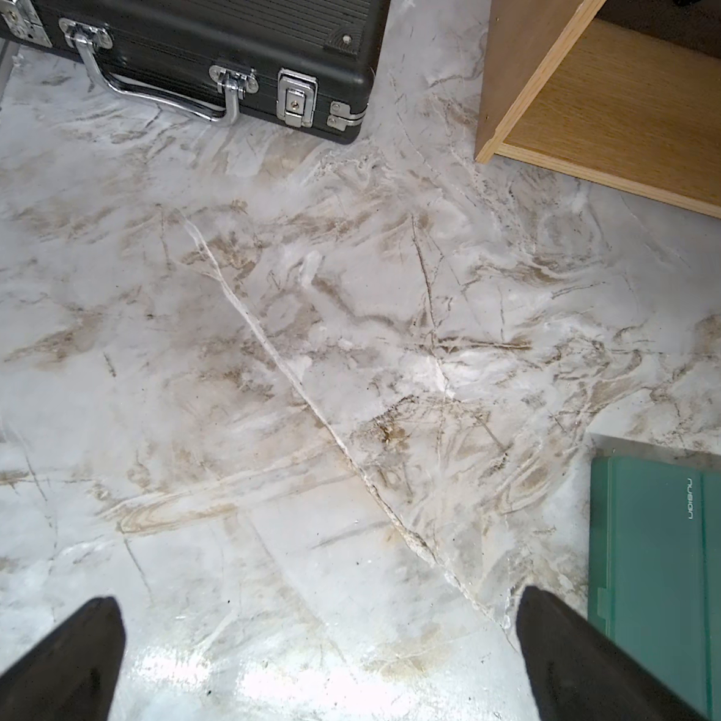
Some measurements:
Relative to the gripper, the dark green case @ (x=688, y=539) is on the right.
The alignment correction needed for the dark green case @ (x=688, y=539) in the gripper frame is 10 in to the right and 5 in down.
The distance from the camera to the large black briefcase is 11 in.
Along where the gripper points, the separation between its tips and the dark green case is 6 in.
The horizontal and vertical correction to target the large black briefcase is 1 in to the left and 6 in up.
